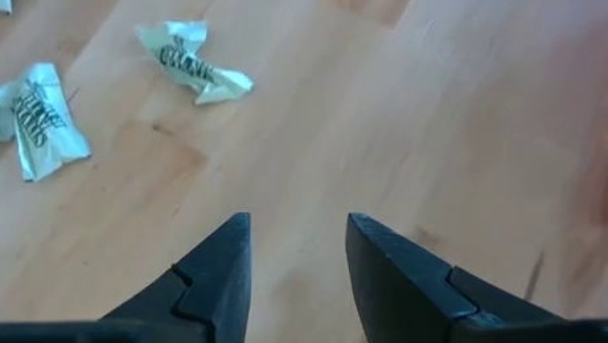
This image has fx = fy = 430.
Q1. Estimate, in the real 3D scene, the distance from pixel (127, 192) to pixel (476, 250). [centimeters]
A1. 14 centimeters

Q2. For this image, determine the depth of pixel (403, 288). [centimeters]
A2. 8 centimeters

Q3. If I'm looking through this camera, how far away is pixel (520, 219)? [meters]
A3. 0.17 meters

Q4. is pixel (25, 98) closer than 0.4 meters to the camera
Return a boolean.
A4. true

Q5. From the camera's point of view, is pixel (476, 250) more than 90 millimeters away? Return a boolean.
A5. true

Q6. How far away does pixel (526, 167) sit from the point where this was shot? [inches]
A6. 7 inches

